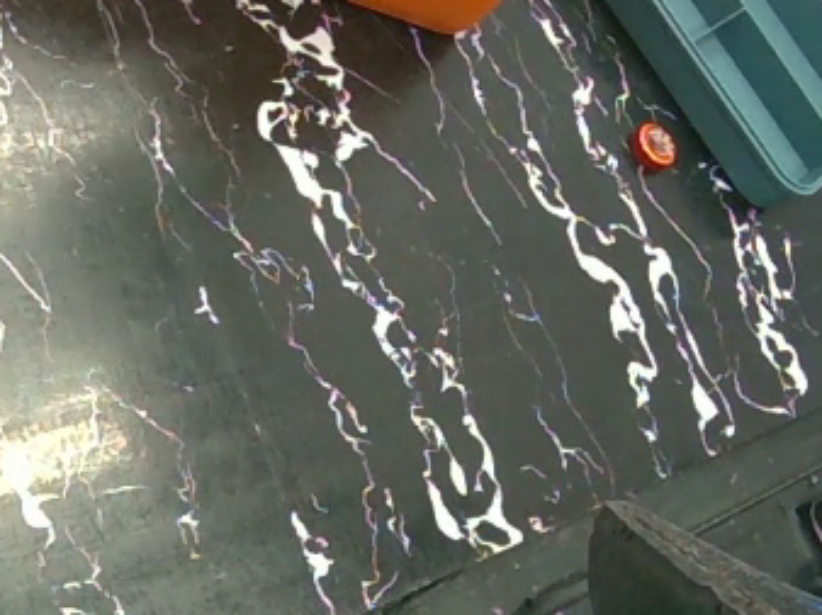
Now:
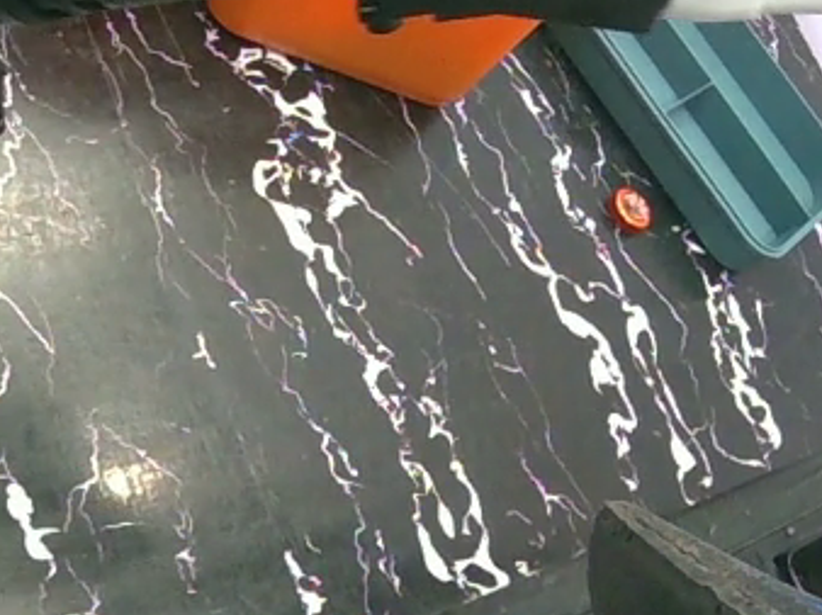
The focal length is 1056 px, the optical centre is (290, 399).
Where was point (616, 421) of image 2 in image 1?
[636, 370]
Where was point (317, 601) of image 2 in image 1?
[324, 563]
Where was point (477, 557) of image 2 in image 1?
[490, 514]
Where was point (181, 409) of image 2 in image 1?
[182, 367]
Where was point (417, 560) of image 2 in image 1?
[427, 518]
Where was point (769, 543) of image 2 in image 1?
[792, 492]
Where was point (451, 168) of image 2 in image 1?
[466, 106]
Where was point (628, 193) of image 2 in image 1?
[653, 128]
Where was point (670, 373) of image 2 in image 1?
[692, 318]
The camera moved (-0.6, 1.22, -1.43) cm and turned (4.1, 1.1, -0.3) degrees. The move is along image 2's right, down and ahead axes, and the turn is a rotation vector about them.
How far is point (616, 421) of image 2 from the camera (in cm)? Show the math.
Match in image 1: (636, 370)
Lens distortion: small
With the camera's turn undone = (636, 370) rotated by (-4.1, -1.1, 0.3) degrees = (614, 447)
Shift in y = 447 - 421 = 26 px
Pixels from centre = 447 - 399 = 48 px
Depth = (focal length * move down - pixels from centre * move ahead) / shift = (1056 * 1.22 - 48 * (-1.43)) / 26 = (1288.32 - (-68.64)) / 26 = 1356.96 / 26 = 52.2 cm
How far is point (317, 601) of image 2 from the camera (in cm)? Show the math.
Match in image 1: (324, 563)
Lens distortion: small
With the camera's turn undone = (324, 563) rotated by (-4.1, -1.1, 0.3) degrees = (303, 641)
Shift in y = 641 - 601 = 40 px
Pixels from centre = 641 - 399 = 242 px
Depth = (focal length * move down - pixels from centre * move ahead) / shift = (1056 * 1.22 - 242 * (-1.43)) / 40 = (1288.32 - (-346.06)) / 40 = 1634.38 / 40 = 40.9 cm
